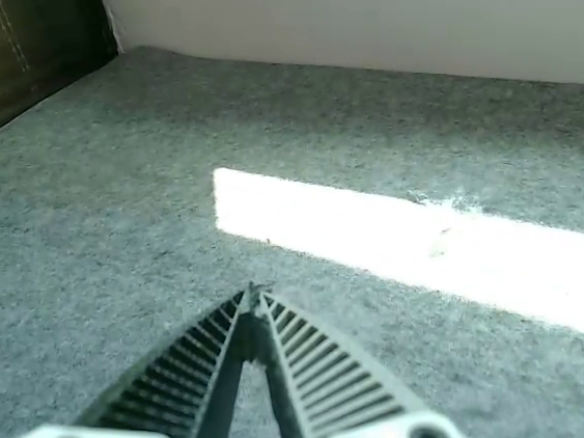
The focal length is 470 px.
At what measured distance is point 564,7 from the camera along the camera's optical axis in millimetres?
364

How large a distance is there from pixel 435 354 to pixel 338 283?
62mm

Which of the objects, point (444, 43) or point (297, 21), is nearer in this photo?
point (444, 43)

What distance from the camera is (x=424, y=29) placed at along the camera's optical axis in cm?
41.5

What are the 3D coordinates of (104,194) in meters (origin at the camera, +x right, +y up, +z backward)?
(-0.139, 0.018, -0.345)

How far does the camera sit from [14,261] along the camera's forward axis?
0.299 metres

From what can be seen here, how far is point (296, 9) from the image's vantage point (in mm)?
451

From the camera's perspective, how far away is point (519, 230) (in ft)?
0.898

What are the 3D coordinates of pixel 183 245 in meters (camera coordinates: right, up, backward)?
(-0.069, -0.017, -0.294)

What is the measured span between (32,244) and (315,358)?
0.277 metres

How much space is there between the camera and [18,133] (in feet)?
1.423

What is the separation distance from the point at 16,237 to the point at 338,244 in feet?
0.723

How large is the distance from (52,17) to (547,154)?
1.701 ft

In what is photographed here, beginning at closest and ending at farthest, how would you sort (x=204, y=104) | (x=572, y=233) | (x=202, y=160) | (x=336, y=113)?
(x=572, y=233) < (x=202, y=160) < (x=336, y=113) < (x=204, y=104)

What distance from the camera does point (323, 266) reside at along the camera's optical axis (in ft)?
0.879

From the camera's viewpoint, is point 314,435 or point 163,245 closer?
point 314,435

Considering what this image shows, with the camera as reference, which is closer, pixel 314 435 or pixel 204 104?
pixel 314 435

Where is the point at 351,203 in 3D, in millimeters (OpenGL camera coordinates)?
(39, 10, -307)

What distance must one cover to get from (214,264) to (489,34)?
0.301 metres

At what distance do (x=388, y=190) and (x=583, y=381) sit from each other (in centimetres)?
15.4

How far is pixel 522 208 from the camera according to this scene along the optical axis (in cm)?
28.8

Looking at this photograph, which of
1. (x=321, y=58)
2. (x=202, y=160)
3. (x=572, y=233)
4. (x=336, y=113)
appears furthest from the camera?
(x=321, y=58)

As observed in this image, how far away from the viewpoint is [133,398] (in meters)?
0.085
